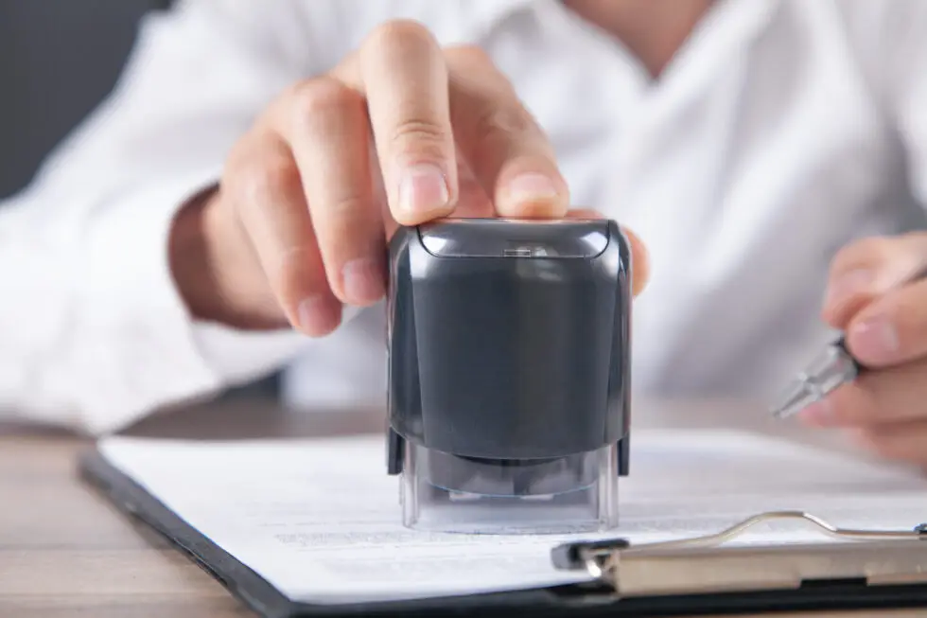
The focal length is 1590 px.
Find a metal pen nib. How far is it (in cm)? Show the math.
Pixel: (817, 380)
Opposite edges: (774, 415), (849, 354)
Apparent span = sqrt((849 - 774)^2 + (415 - 354)^2) = 97 px
Actual span: about 3.2 cm
Depth = focal length * actual span / apparent span = 1590 * 3.2 / 97 = 52.5 cm
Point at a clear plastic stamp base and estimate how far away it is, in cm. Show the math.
Pixel: (509, 494)
Opposite edges: (401, 492), (617, 494)
Apparent span = sqrt((617 - 401)^2 + (494 - 492)^2) = 216 px
Actual span: about 5.6 cm
Depth = focal length * actual span / apparent span = 1590 * 5.6 / 216 = 41.2 cm
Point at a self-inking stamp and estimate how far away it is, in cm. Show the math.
Pixel: (509, 375)
Opposite edges: (509, 221), (509, 531)
Apparent span = 531 - 221 = 310 px
Actual span: about 7.8 cm
Depth = focal length * actual span / apparent span = 1590 * 7.8 / 310 = 40.0 cm
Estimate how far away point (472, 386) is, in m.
0.398
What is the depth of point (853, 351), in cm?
52.0
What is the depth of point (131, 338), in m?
0.648
